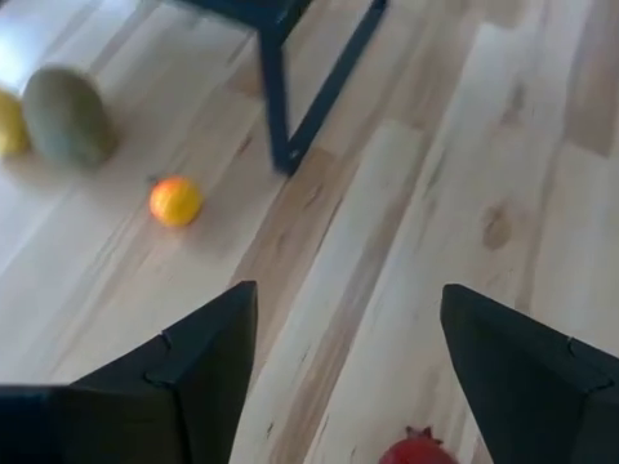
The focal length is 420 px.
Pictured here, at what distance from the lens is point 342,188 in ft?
0.99

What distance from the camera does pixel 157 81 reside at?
1.085 ft

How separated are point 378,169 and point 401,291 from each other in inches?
3.69

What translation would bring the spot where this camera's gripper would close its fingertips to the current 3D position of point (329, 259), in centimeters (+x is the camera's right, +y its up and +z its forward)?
(0.3, 0.1, 17.2)

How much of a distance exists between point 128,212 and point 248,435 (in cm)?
16.5

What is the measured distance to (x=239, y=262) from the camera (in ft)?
0.91

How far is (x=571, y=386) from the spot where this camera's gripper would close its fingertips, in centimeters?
5.7

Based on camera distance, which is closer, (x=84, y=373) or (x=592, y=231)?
(x=84, y=373)

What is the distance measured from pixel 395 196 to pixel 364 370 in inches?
4.88

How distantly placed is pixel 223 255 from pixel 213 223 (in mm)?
25

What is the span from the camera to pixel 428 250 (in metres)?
0.29

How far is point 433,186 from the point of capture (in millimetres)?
308

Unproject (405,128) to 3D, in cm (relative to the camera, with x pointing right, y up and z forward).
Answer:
(7.5, 8.1, 32.7)

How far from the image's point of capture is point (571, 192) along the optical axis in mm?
312

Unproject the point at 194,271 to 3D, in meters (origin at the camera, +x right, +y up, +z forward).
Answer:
(-0.075, -0.026, 0.273)

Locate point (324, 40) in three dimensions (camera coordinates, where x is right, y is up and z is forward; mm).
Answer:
(13, 164, 357)

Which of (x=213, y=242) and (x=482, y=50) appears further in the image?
(x=482, y=50)

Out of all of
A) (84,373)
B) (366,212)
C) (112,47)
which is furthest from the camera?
(112,47)

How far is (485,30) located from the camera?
0.38m

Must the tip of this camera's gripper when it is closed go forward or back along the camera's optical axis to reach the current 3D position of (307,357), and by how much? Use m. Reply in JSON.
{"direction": "forward", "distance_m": 0.146}

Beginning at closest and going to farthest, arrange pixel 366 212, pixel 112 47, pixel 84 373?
1. pixel 84 373
2. pixel 366 212
3. pixel 112 47

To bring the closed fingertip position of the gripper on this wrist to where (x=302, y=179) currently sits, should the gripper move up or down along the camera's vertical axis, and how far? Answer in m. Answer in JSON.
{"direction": "up", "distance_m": 0.058}

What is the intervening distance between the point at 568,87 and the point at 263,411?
35.5 centimetres

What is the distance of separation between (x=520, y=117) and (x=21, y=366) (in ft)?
1.29

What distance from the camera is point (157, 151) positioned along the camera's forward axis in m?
0.31

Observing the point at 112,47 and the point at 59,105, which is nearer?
the point at 59,105

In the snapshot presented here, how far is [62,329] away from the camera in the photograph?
0.25 meters
